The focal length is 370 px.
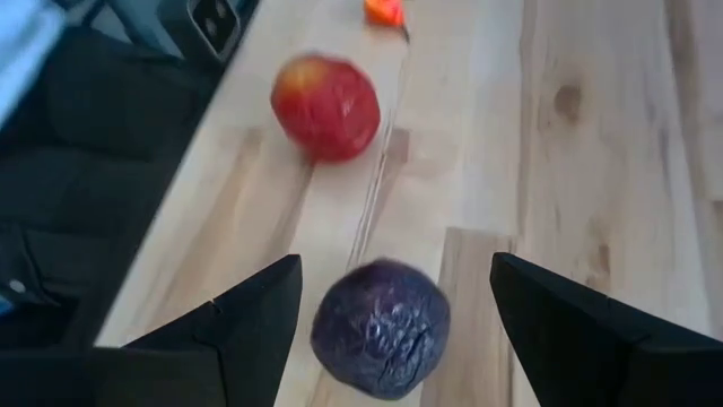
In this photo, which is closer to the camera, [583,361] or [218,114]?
[583,361]

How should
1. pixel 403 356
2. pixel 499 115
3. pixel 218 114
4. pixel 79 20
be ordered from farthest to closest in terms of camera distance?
pixel 79 20, pixel 218 114, pixel 499 115, pixel 403 356

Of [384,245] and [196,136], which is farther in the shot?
[196,136]

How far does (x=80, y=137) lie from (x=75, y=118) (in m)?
0.034

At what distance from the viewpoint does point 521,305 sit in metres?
0.090

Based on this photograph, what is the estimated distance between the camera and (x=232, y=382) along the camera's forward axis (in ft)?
0.205

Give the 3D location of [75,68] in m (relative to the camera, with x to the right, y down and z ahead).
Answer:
(-0.400, -0.185, 0.493)

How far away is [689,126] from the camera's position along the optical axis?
22.7 cm

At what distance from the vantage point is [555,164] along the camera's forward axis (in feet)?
0.741

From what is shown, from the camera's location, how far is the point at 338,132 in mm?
201

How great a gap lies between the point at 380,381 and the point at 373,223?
9.7 cm

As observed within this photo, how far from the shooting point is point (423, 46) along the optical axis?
10.90 inches

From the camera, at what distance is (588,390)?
68 millimetres

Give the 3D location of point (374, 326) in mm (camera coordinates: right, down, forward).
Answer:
(2, 49, 147)

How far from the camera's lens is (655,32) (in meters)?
0.260

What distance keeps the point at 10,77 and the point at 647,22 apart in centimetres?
67.2

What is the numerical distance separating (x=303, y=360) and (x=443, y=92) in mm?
194

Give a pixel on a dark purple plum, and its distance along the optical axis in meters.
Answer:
(380, 328), 0.147 meters
